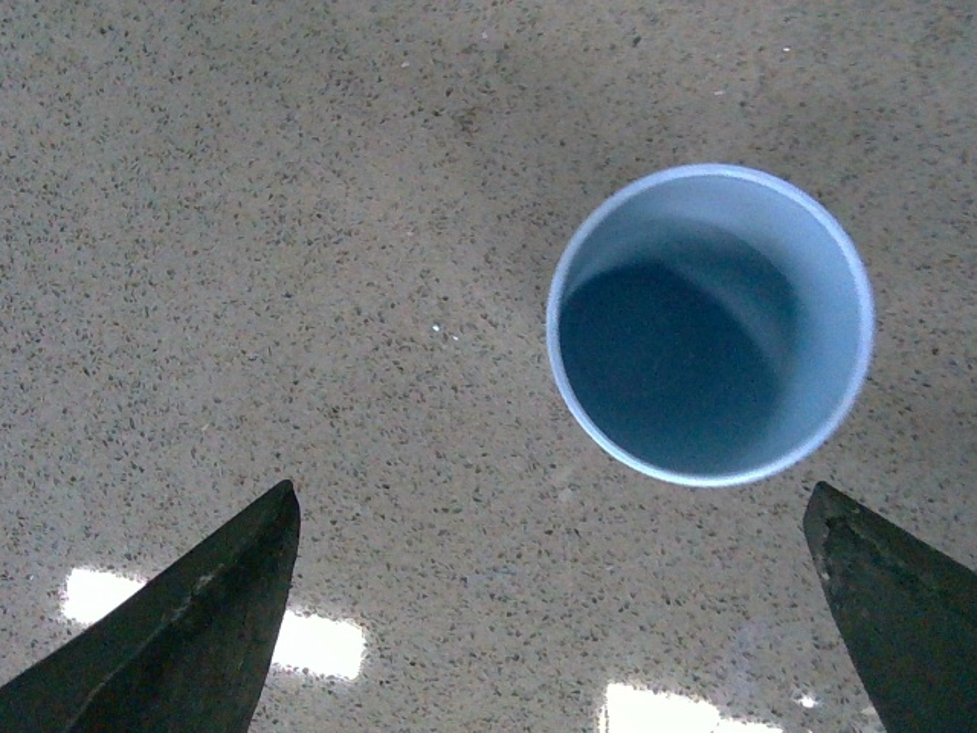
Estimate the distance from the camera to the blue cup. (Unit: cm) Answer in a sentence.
It's about 24 cm away.
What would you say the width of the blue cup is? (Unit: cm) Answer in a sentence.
I'd estimate 8 cm.
